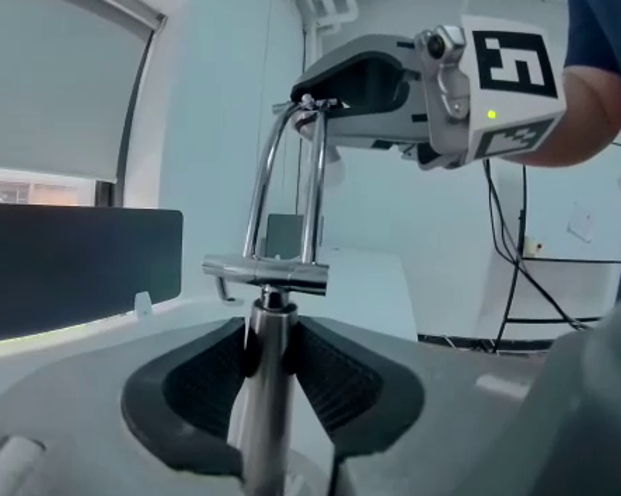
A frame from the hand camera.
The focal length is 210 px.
[INFO] depth at the upright post at pixel (268, 412) (centimetres): 10.9
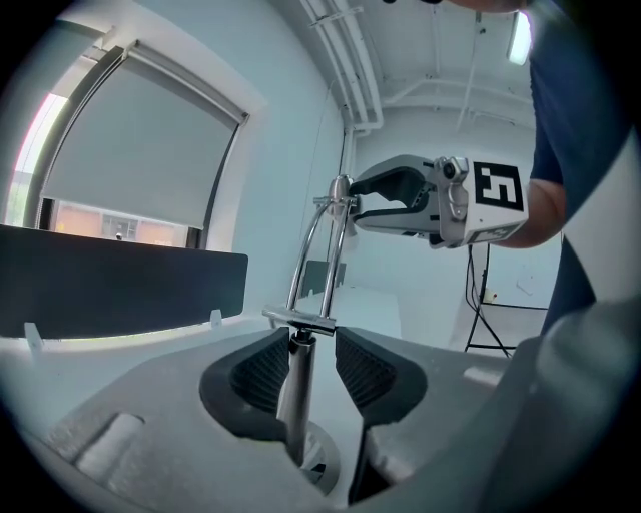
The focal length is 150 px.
[INFO] depth at the short post at pixel (294, 386) (centimetres): 10.9
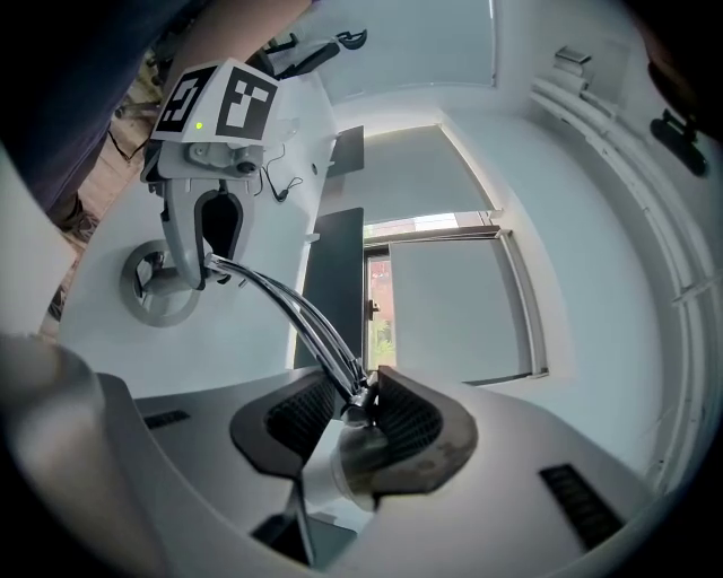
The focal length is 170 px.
[INFO] depth at point (519, 274) (centimetres): 65.4
